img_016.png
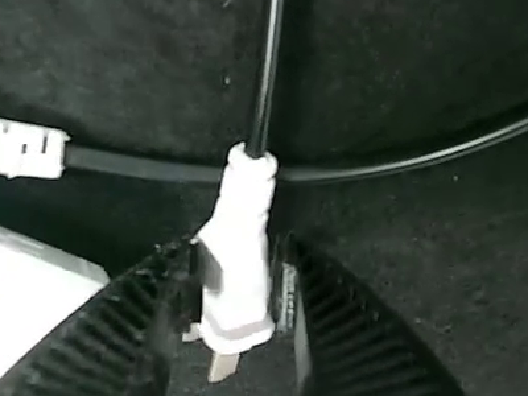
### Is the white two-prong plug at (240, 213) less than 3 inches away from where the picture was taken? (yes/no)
no

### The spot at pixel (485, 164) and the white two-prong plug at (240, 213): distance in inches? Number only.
1.9

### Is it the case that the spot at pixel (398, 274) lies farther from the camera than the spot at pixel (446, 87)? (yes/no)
yes

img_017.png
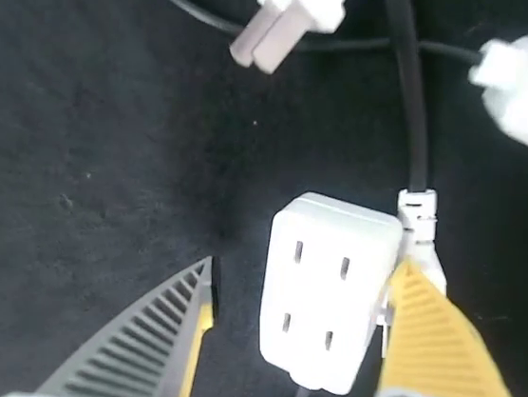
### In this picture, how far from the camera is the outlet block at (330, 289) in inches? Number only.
4.4

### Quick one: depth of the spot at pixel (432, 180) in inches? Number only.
4.9

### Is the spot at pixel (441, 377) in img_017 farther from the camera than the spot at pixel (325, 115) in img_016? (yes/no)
no

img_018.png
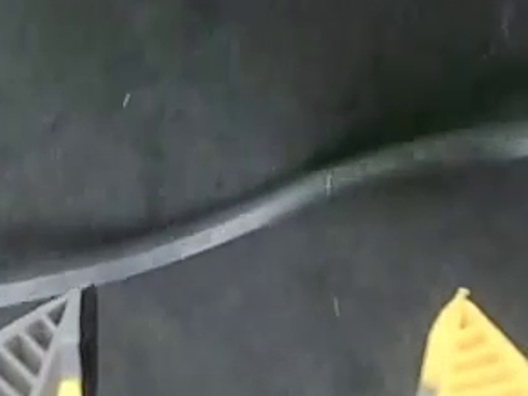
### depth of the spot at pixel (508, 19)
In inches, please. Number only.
5.6

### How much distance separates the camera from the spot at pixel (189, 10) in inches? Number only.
5.9

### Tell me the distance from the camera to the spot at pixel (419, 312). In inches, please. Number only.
6.2

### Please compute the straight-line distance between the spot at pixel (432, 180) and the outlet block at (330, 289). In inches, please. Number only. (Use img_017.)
1.7

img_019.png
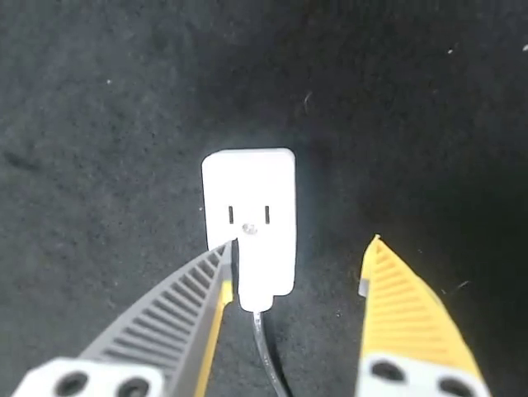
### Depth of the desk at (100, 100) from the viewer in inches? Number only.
5.6

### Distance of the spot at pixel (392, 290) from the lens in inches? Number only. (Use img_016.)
5.4

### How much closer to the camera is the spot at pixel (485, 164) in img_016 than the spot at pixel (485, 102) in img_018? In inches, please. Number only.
1.0

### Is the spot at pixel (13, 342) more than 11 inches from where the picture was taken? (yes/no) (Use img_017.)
no

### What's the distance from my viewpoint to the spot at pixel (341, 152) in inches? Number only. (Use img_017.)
4.8

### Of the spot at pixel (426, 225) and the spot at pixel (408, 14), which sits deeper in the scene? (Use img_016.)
spot at pixel (426, 225)

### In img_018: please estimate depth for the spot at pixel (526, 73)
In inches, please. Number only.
5.7

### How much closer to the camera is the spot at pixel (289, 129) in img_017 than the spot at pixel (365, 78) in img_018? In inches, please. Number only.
1.2

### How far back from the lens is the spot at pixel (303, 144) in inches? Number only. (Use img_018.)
6.0

